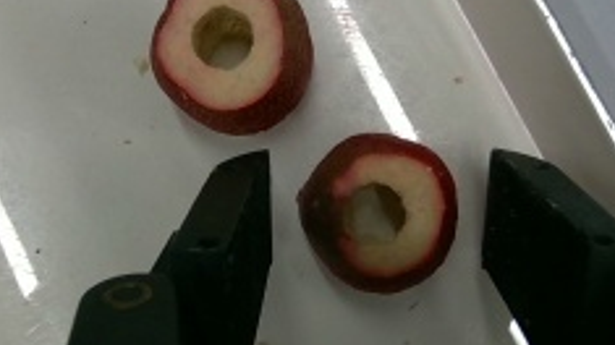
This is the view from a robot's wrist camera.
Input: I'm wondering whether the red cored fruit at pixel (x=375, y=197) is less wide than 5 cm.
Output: Yes
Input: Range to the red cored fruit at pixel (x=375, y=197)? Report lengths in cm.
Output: 10.1
